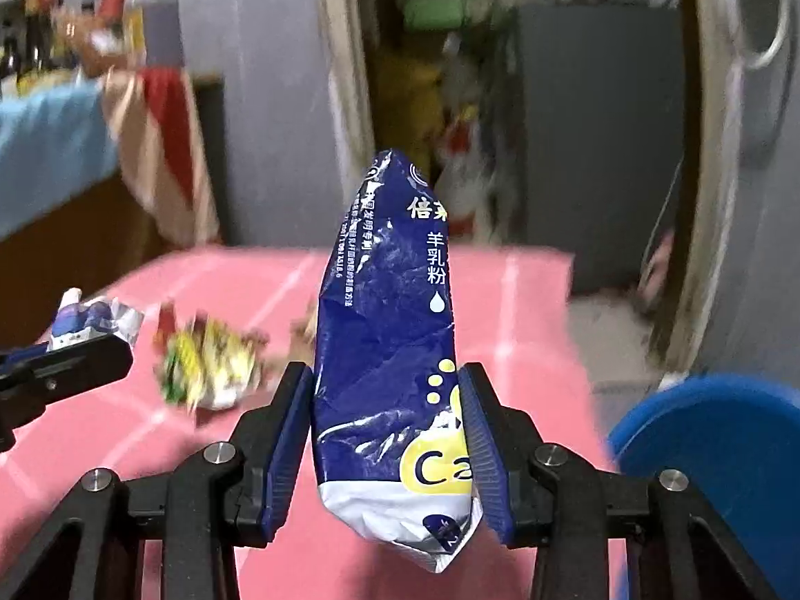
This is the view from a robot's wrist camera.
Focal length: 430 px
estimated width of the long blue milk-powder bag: 41 millimeters
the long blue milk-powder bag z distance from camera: 100 millimeters
